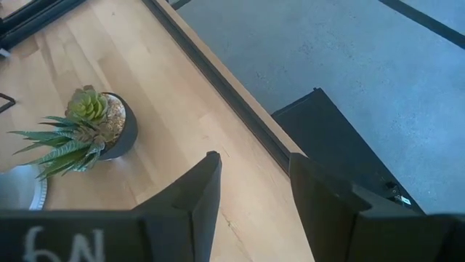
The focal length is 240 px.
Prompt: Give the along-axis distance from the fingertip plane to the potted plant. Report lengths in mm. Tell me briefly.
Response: Around 176 mm to go.

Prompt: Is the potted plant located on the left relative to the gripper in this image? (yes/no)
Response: Yes.

